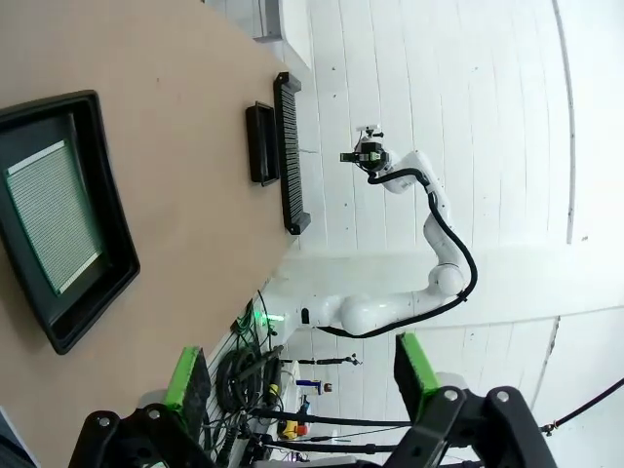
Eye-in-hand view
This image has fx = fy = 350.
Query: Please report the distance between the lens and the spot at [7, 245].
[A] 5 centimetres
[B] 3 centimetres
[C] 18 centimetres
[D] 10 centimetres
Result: C
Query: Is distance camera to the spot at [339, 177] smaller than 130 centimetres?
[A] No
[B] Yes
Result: A
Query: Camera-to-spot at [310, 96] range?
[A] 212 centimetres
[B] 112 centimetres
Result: A
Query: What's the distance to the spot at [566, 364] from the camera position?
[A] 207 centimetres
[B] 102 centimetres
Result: A
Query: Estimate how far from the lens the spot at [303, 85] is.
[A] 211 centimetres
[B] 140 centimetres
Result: A
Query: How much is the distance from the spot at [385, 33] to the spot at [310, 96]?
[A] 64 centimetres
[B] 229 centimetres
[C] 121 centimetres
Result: A
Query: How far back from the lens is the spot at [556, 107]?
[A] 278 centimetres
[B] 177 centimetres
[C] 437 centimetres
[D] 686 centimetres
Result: B
